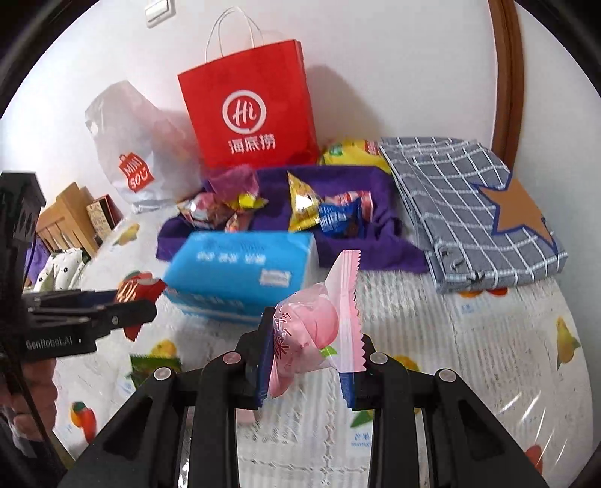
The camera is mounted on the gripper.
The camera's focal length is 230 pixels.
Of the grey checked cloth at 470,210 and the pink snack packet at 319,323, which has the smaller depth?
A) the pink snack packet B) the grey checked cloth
A) the pink snack packet
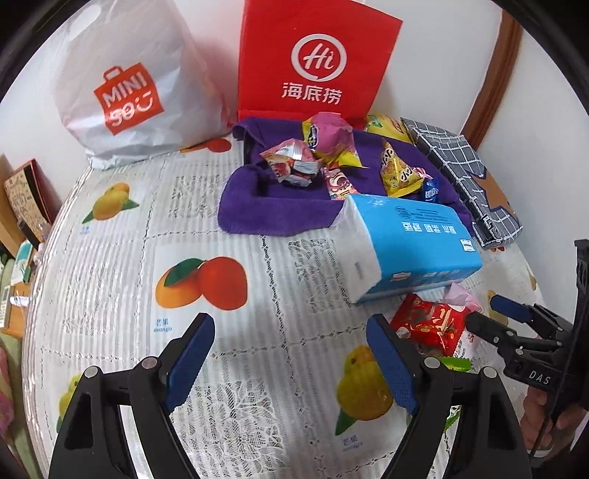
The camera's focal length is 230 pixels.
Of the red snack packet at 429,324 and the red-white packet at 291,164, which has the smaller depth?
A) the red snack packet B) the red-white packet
A) the red snack packet
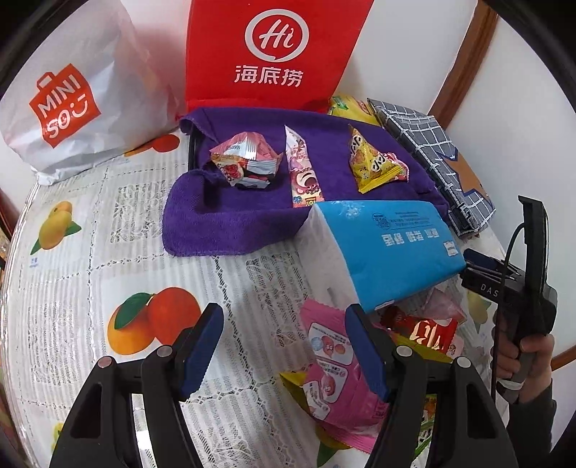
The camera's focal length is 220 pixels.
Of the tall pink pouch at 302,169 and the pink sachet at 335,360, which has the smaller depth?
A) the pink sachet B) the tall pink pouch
A) the pink sachet
